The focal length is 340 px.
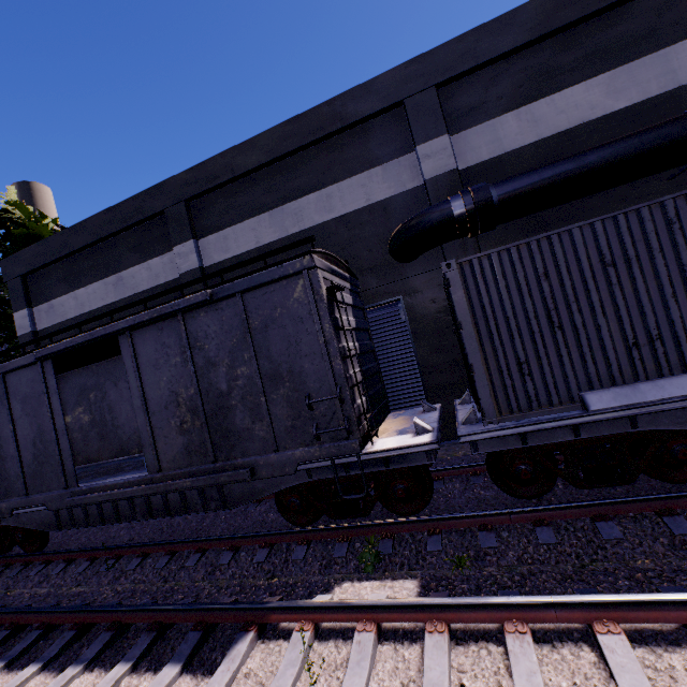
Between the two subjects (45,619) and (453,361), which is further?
(453,361)

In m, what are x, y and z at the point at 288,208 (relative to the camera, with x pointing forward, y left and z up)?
(11.42, 1.84, 4.48)

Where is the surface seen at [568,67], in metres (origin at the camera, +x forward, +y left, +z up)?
(8.99, -5.89, 7.24)

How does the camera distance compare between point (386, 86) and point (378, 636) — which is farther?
point (386, 86)

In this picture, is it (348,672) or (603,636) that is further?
(348,672)

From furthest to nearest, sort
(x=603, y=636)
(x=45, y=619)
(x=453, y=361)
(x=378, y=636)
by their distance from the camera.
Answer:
1. (x=453, y=361)
2. (x=45, y=619)
3. (x=378, y=636)
4. (x=603, y=636)

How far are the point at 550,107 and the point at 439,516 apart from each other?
1052 centimetres

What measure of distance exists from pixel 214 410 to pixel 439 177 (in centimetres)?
860

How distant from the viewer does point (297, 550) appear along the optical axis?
235 inches

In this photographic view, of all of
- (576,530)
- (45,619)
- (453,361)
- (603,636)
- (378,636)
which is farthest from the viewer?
(453,361)

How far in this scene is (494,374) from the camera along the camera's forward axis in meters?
5.36

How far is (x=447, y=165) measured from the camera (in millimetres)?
9734

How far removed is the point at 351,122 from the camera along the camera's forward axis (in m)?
10.5

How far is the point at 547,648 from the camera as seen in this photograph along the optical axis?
320 centimetres

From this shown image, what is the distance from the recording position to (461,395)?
10008 mm

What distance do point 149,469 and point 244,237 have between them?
800 centimetres

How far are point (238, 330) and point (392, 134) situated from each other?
808 cm

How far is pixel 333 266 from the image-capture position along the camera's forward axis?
672 centimetres

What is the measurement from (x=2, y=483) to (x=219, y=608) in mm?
7551

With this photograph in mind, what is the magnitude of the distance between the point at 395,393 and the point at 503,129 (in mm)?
8113

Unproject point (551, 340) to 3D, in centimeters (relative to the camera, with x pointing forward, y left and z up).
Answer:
(512, -310, 4)

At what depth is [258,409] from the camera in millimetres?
6152

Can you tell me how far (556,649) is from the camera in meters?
3.17
